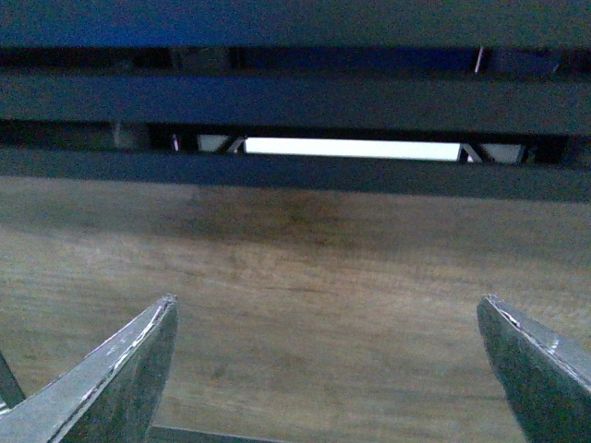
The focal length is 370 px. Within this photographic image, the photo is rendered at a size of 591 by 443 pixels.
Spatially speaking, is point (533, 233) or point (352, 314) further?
point (352, 314)

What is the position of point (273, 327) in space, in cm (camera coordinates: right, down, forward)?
(-2.1, 9.4, 34.2)

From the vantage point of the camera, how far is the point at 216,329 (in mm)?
354

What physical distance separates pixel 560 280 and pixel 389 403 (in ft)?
0.657

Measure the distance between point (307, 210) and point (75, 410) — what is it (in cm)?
22.6

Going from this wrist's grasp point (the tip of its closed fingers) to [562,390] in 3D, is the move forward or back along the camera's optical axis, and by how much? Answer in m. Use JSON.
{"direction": "back", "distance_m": 0.028}

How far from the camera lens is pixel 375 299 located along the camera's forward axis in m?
0.313

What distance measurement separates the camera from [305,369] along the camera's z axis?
36.5 cm

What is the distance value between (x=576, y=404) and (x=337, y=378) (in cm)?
31.9

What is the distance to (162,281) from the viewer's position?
33.2 centimetres

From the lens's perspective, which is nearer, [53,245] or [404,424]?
[53,245]

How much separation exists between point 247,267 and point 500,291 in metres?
0.207

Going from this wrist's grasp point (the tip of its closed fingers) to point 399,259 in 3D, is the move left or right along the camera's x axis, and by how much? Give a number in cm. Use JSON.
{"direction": "right", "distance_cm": 7.4}

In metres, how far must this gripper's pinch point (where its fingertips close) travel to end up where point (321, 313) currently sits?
0.234

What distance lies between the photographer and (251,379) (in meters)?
0.383

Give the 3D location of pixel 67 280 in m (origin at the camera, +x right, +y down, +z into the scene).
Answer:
(-0.216, 0.051, 0.346)

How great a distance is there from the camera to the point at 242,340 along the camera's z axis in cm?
35.6

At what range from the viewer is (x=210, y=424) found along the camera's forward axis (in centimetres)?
43.4

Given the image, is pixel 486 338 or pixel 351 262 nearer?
pixel 486 338

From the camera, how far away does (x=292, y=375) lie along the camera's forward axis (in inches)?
14.60

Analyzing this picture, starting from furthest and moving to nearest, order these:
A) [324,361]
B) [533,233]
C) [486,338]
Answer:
1. [324,361]
2. [533,233]
3. [486,338]

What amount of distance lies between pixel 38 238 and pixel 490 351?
362 mm

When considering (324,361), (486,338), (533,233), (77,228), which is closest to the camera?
(486,338)

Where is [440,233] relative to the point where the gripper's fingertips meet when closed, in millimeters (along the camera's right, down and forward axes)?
(100, -17, 175)

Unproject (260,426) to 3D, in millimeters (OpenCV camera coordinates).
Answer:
(-41, 234, 426)

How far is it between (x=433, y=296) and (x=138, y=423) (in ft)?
0.884

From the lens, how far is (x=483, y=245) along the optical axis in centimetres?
27.6
